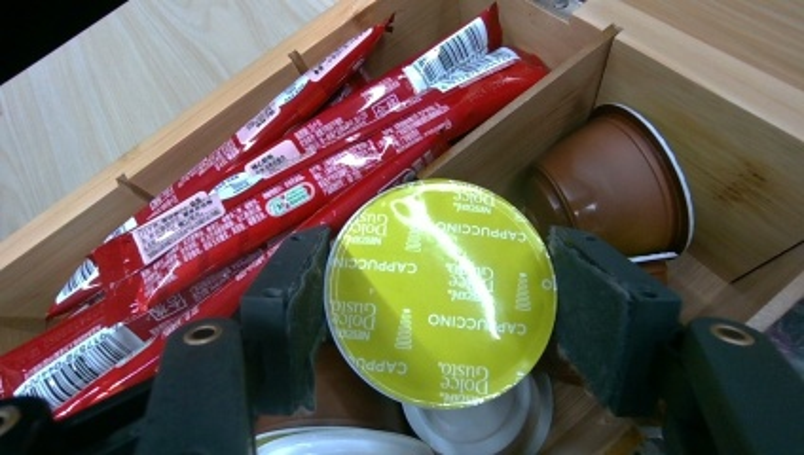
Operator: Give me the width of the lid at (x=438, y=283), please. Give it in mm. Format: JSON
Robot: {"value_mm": 45}
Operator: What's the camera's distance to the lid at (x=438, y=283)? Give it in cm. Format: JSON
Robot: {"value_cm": 8.1}
